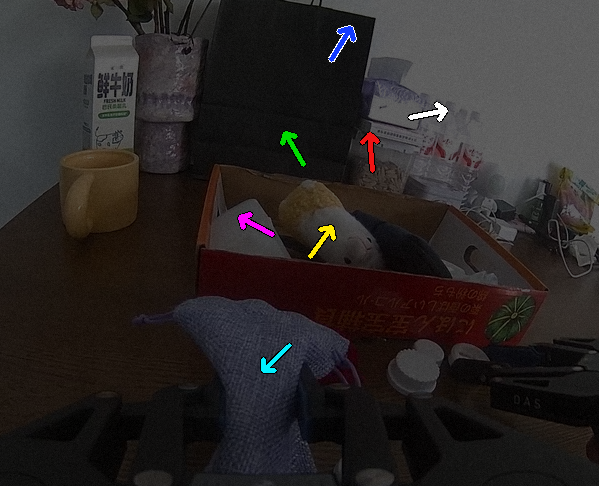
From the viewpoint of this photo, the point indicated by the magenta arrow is 10.7 inches away.
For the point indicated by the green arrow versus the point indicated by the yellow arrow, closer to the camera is the point indicated by the yellow arrow.
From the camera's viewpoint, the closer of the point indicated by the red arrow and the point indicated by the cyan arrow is the point indicated by the cyan arrow.
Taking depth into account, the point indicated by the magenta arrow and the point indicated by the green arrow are 14.6 inches apart.
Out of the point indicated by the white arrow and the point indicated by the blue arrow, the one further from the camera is the point indicated by the white arrow.
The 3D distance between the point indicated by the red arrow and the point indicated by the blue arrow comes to 7.2 inches.
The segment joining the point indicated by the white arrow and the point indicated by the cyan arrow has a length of 29.0 inches.
